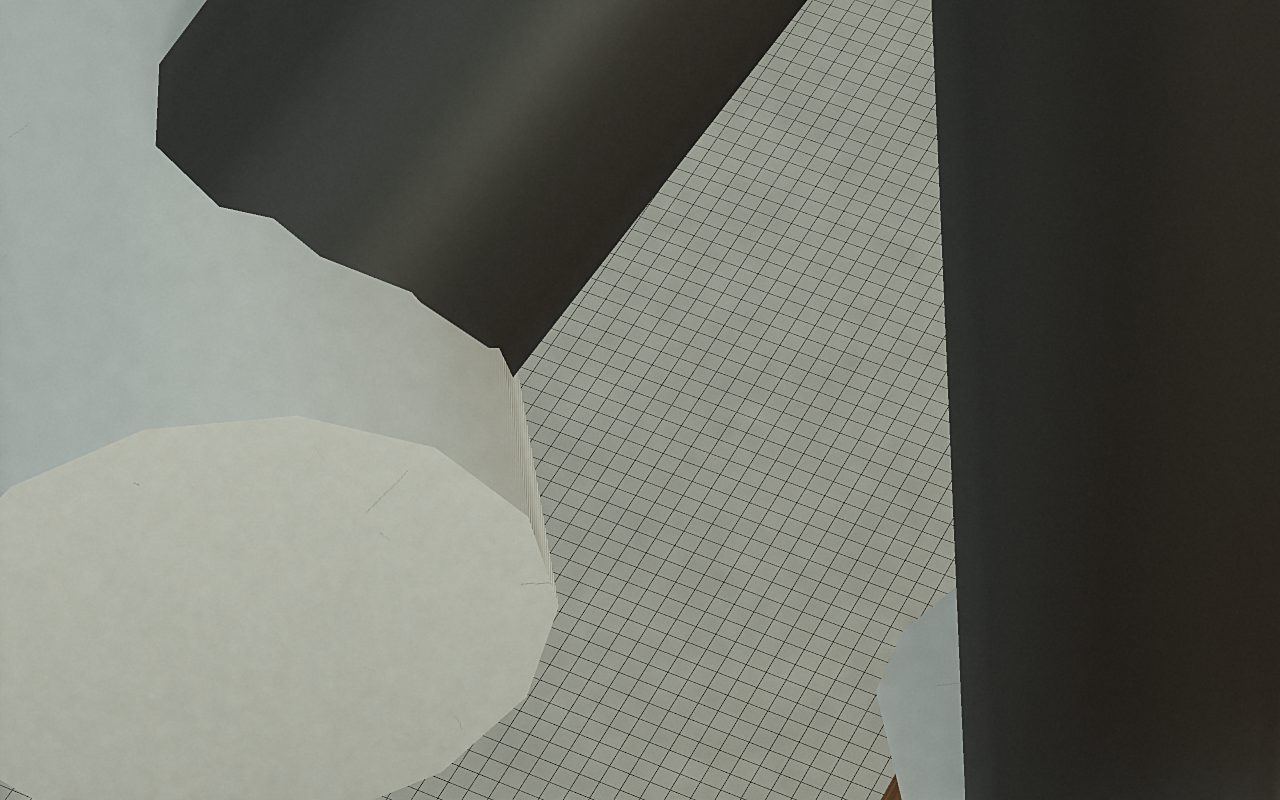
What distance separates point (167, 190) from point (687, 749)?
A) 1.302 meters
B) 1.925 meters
A)
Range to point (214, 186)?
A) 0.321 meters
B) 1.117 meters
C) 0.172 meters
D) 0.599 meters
D)
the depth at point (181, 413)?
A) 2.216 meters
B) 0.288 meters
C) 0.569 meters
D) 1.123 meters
C)
